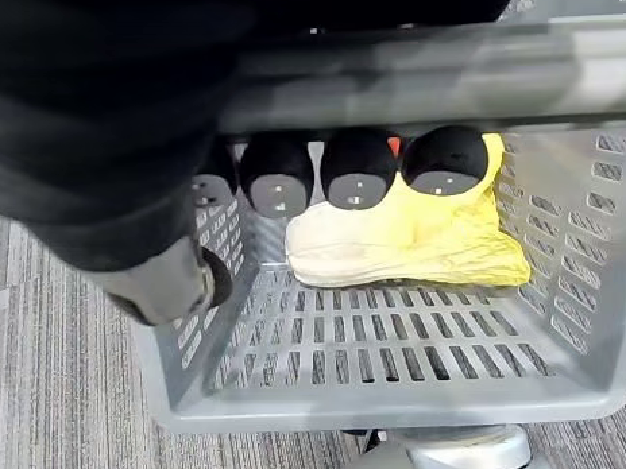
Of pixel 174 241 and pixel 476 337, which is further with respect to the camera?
pixel 476 337

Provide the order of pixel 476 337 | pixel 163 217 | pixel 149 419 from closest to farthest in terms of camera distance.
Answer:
pixel 163 217 < pixel 476 337 < pixel 149 419

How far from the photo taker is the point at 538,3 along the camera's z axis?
287 millimetres

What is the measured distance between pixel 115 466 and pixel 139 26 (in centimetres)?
67.4

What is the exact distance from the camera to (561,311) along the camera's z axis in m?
0.284

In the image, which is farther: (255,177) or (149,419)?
(149,419)

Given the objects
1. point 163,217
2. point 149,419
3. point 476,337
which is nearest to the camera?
point 163,217

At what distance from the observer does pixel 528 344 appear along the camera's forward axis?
286mm

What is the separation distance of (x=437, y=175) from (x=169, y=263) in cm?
5.7

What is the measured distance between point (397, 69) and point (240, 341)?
25.5 cm

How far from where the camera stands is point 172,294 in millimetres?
88

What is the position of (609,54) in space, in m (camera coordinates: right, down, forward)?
(0.050, -0.031, 0.074)

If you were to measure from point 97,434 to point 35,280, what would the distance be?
0.960 feet

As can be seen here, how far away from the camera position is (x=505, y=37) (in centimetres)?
7.5

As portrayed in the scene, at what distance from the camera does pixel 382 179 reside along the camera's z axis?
81mm

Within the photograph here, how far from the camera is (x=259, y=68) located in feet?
0.252

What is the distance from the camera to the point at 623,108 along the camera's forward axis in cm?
7.7

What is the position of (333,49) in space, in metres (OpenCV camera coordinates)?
(0.004, -0.035, 0.077)

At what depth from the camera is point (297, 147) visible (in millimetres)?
85

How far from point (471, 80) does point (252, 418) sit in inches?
8.74

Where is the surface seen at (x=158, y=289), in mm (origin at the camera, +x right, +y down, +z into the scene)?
(-32, 11, 83)

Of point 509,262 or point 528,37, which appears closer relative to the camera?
point 528,37
